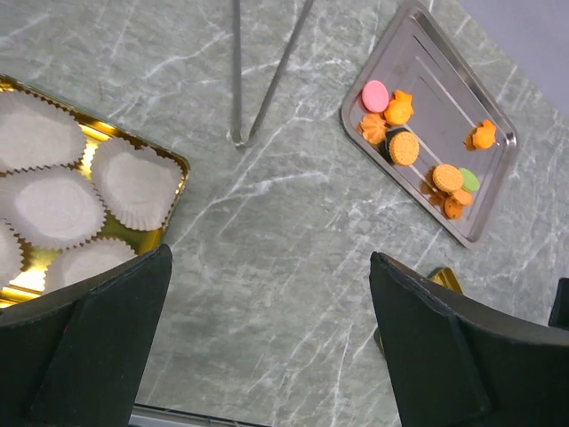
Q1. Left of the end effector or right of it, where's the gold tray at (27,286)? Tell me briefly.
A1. Left.

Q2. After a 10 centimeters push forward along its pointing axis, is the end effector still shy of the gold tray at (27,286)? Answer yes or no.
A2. no

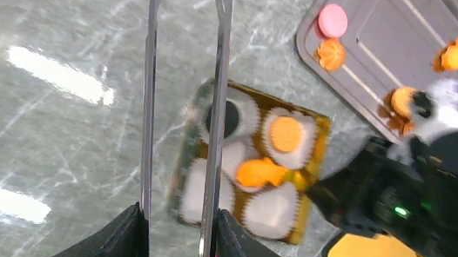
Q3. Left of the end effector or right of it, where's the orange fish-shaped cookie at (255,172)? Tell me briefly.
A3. Right.

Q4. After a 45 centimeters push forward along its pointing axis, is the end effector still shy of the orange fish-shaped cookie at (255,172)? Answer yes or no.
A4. no

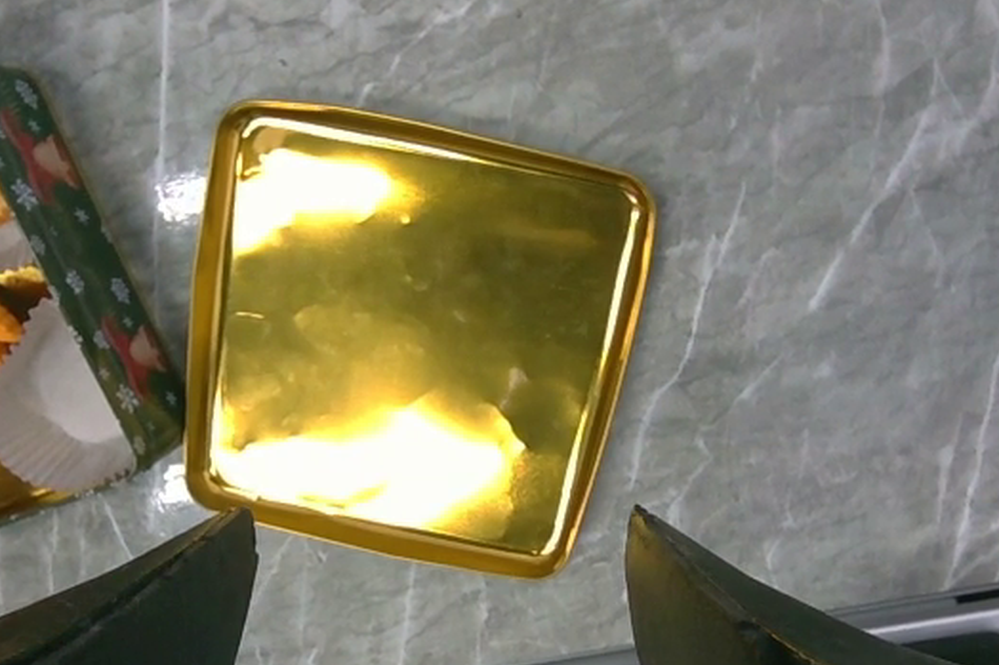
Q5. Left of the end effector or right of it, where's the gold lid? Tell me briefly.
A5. Left.

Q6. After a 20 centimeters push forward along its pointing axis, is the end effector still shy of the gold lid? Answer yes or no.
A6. no

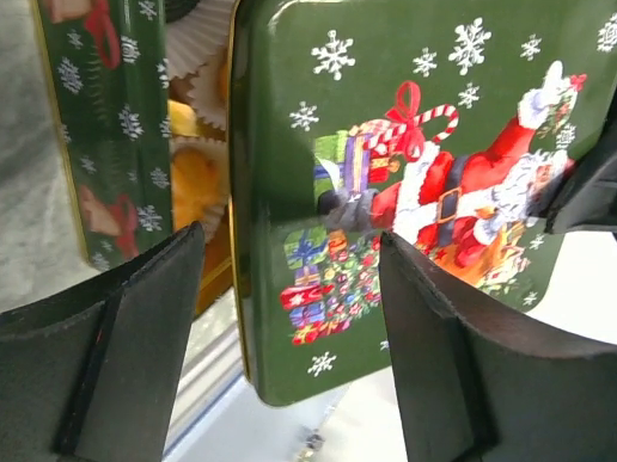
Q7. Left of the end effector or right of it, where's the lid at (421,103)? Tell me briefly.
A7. Right.

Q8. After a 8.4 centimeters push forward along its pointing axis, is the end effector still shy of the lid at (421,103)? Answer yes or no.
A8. no

